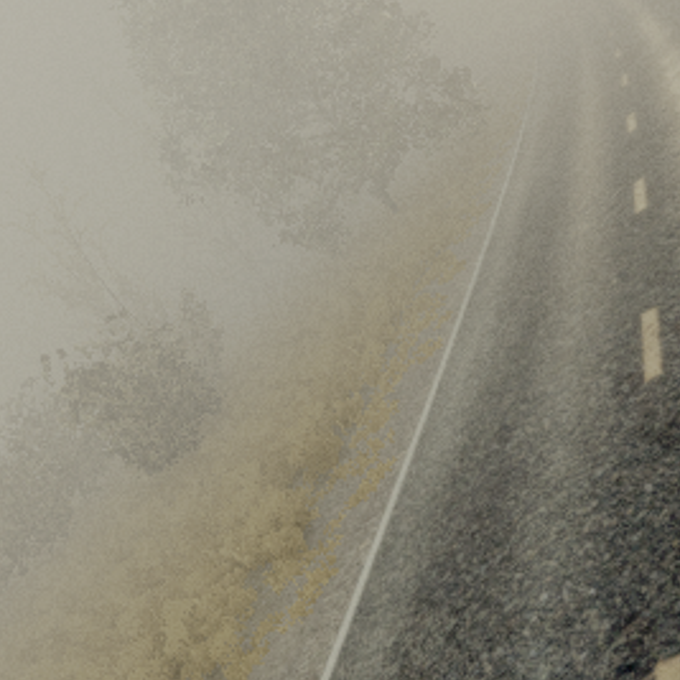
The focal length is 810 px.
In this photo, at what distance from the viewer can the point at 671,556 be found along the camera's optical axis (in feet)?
17.3

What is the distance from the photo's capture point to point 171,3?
28989 millimetres

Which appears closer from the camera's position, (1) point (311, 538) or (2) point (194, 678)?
(2) point (194, 678)

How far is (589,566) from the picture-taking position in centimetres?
582

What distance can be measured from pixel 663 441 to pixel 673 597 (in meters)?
1.82

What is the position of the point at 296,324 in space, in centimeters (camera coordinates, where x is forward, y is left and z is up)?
(2877, 147, 34)

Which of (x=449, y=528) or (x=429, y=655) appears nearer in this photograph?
(x=429, y=655)

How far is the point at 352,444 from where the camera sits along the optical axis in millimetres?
13613

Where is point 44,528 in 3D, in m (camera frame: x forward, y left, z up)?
(26.91, 9.93, -6.47)

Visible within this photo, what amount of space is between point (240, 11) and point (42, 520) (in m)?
17.9

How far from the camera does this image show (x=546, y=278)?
493 inches

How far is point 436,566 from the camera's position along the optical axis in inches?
299

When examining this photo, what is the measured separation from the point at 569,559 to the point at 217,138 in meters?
26.3

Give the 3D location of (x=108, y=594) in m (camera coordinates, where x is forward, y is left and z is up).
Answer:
(17.22, 5.05, -5.63)

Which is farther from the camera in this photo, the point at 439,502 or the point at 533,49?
the point at 533,49

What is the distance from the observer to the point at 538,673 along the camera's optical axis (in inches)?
206

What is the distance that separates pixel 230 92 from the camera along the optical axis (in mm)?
31733

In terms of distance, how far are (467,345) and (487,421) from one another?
11.2 ft

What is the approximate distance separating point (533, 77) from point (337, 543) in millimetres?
34183

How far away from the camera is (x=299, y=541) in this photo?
10956 millimetres

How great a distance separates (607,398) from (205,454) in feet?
47.7

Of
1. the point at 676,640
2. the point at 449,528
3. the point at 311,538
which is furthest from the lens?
the point at 311,538

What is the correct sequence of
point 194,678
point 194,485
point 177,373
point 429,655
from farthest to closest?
point 177,373 > point 194,485 > point 194,678 > point 429,655
